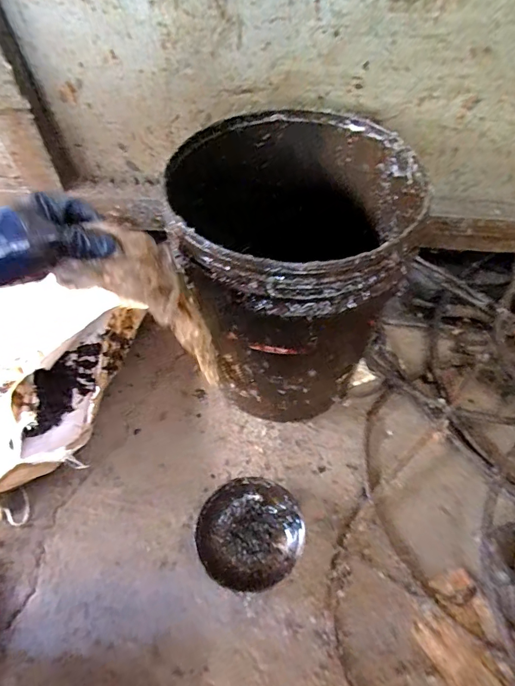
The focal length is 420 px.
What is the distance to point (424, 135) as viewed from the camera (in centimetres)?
69.6

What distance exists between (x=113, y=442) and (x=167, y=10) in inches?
25.39

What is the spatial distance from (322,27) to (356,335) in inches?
17.35

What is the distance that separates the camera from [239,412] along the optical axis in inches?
28.41

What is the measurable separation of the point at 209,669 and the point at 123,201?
769 millimetres

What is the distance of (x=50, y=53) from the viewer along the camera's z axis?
2.187 feet

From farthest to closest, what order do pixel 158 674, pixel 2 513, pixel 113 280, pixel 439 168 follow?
1. pixel 439 168
2. pixel 2 513
3. pixel 158 674
4. pixel 113 280

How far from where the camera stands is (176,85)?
685mm

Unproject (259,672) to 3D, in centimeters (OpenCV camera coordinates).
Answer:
(0.3, 41.2, 50.6)

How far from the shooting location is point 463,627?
0.532 meters

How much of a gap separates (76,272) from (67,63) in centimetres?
47.7

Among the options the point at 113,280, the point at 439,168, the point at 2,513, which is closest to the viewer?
the point at 113,280

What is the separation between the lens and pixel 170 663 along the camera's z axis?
0.511m

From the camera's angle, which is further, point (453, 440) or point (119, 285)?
point (453, 440)

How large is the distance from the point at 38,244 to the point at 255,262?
196 millimetres

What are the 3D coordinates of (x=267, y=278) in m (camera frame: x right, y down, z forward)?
(0.010, -0.062, 0.407)

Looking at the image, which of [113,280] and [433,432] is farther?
[433,432]

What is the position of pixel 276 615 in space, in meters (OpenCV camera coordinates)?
(0.025, 0.362, 0.541)

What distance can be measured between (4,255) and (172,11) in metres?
0.460

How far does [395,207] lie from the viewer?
552 millimetres

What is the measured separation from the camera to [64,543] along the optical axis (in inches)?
23.85

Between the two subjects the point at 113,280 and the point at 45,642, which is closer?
the point at 113,280

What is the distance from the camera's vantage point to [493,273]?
88.8cm
